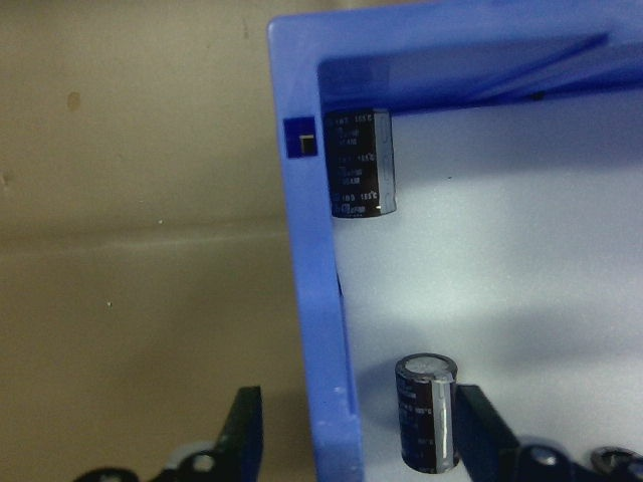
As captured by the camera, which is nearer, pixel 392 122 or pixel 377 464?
pixel 392 122

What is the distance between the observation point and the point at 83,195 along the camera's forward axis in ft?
0.841

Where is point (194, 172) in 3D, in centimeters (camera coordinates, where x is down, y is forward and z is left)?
(-3.7, 25.4, 7.2)

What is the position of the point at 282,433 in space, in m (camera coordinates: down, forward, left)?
(0.119, 0.285, 0.026)

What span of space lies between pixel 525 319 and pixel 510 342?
15mm

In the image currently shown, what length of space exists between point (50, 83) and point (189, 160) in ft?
0.270

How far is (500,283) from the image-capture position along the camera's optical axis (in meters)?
0.242

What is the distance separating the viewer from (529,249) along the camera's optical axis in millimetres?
239

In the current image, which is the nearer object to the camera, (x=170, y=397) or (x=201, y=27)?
(x=201, y=27)

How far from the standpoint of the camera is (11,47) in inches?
9.55

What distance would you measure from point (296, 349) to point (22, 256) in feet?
0.540

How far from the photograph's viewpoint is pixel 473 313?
0.805ft

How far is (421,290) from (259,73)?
14.2cm

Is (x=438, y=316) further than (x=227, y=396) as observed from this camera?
No

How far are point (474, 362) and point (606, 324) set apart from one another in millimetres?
72

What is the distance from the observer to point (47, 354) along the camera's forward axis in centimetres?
27.4

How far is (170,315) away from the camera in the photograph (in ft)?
0.884

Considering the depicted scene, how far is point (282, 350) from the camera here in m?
0.274

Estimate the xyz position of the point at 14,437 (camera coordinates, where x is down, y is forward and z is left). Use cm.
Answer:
(12.1, 28.3, 19.1)

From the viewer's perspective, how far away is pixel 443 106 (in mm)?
225

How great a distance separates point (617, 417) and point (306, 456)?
0.179m
